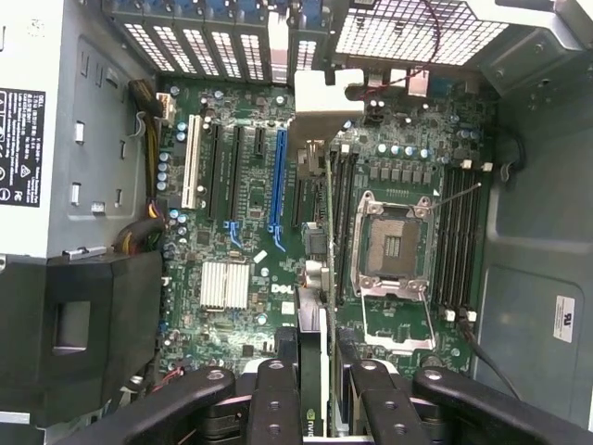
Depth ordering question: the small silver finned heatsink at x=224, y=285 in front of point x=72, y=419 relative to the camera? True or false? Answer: false
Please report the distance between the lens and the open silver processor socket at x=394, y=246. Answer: approximately 353 millimetres
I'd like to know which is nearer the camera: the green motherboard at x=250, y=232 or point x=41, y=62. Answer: point x=41, y=62
